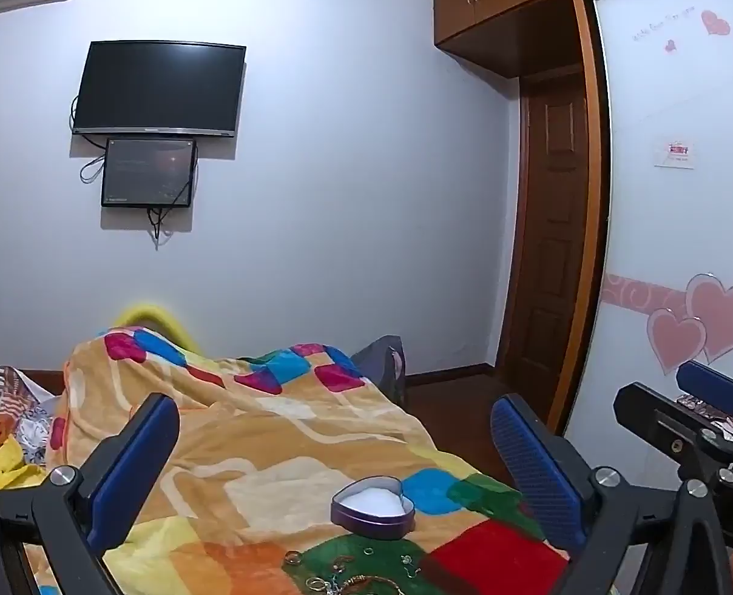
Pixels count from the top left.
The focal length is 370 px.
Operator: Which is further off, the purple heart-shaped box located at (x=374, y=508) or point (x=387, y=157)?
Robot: point (x=387, y=157)
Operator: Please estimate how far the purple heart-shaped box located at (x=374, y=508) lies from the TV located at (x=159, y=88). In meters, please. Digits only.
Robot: 1.62
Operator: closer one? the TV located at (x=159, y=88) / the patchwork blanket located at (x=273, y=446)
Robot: patchwork blanket
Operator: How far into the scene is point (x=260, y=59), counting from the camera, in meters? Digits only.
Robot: 1.42
